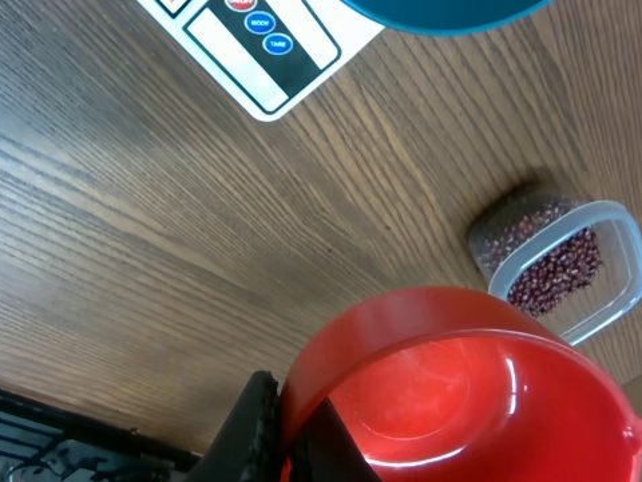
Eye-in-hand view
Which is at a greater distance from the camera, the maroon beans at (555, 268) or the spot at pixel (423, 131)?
maroon beans at (555, 268)
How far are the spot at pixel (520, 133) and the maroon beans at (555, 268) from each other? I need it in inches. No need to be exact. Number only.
5
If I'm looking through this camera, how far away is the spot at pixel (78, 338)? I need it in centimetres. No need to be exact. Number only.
33
